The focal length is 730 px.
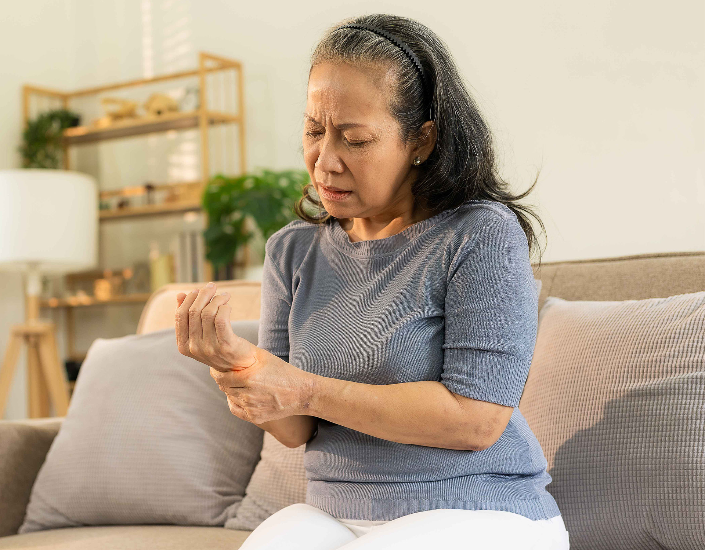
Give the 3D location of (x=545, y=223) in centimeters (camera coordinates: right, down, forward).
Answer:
(73, -20, 275)

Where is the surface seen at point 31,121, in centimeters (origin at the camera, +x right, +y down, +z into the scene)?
(-186, -89, 421)

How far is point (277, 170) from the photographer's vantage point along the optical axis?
3791 mm

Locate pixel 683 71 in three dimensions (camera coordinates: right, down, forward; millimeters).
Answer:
(1129, -693, 2480)

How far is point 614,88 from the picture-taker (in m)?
2.64

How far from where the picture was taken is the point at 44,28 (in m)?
4.34

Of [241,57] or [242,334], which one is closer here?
[242,334]

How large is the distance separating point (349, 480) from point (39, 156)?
379cm

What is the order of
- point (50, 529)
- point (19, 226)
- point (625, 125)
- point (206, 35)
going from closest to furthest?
point (50, 529) → point (625, 125) → point (19, 226) → point (206, 35)

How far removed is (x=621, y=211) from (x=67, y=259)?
8.06 feet

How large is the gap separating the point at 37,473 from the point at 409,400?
1.08m

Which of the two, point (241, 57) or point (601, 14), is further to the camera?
point (241, 57)

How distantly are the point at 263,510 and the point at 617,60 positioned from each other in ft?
6.74

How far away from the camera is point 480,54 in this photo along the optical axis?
2.94 metres

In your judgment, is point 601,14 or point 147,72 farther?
point 147,72

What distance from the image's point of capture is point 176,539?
1321 mm

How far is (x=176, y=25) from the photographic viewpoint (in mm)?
4055

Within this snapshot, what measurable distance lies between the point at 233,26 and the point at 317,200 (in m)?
2.87

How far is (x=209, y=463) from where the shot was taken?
4.83ft

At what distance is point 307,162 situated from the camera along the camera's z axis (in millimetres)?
1072

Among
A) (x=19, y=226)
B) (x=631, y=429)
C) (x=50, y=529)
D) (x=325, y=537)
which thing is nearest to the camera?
(x=325, y=537)

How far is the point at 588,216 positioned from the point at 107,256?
2.91m

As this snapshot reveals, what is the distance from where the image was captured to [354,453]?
3.30 feet
